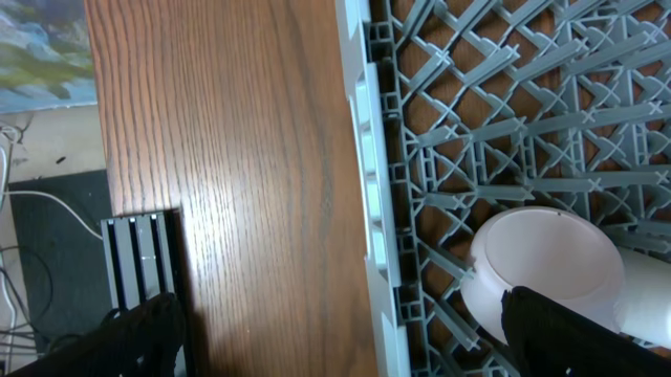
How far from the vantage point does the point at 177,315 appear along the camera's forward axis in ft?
0.316

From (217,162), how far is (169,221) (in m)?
0.072

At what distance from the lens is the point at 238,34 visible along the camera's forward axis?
331 millimetres

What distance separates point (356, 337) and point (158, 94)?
0.309 metres

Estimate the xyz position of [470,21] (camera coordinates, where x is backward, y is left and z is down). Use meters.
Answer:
(-0.326, -0.128, -0.162)

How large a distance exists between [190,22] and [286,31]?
94 millimetres

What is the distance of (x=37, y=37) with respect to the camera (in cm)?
63.8

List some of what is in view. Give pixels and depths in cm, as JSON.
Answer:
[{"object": "white bowl", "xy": [540, 266], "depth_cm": 23.9}]

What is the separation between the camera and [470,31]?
12.95 inches

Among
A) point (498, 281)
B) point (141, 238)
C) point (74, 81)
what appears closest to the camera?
point (498, 281)

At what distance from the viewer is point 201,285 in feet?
1.092

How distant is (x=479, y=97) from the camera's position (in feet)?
1.100

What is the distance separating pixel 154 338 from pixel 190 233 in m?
0.267

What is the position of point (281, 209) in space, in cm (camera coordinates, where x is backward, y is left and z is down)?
(-33.5, 5.5, 2.0)

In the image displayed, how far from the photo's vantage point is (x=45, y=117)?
0.925 m

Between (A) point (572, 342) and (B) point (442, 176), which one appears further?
(B) point (442, 176)

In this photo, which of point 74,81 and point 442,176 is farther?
point 74,81

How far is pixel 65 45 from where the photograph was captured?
2.190ft
